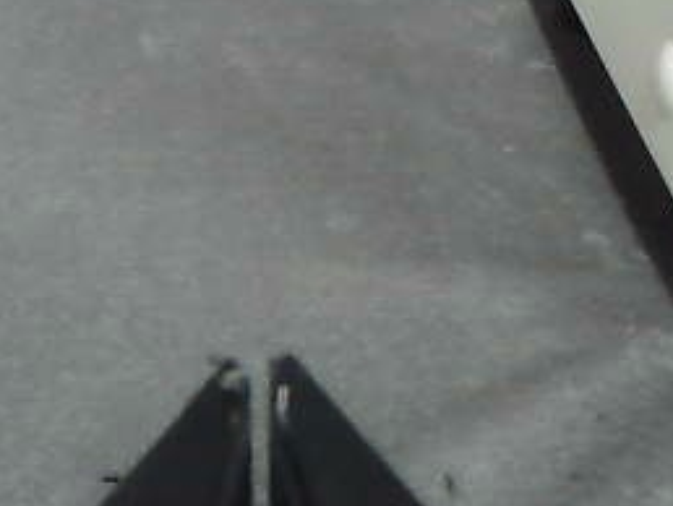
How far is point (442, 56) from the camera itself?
414 millimetres

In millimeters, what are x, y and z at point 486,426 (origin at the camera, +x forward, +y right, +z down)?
(282, 34, 39)

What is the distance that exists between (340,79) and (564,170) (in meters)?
0.083

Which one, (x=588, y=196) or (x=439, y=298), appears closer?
(x=439, y=298)

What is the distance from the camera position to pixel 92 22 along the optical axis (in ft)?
1.381

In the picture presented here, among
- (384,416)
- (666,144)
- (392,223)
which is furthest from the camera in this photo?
(392,223)

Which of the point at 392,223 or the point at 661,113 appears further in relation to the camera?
the point at 392,223

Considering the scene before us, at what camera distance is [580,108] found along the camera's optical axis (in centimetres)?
38.9

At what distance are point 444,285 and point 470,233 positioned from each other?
0.079ft

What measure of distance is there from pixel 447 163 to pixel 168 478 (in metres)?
0.275

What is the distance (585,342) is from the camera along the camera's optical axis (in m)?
0.304

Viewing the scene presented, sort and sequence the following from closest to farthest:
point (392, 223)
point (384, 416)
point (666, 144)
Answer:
1. point (384, 416)
2. point (666, 144)
3. point (392, 223)

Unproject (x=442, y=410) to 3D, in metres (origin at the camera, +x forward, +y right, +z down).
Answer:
(0.284, 0.024, 0.036)

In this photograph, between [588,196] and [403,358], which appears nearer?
[403,358]

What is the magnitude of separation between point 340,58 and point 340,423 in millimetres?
317

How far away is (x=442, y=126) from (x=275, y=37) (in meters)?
0.078

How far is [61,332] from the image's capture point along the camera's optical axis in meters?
0.296

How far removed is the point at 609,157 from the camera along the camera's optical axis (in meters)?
0.368

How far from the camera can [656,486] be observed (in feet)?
0.887

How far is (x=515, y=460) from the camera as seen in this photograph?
274mm

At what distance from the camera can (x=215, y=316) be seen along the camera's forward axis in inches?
11.96

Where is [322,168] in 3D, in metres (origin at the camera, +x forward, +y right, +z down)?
(0.358, -0.004, -0.026)

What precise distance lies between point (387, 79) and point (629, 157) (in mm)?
84
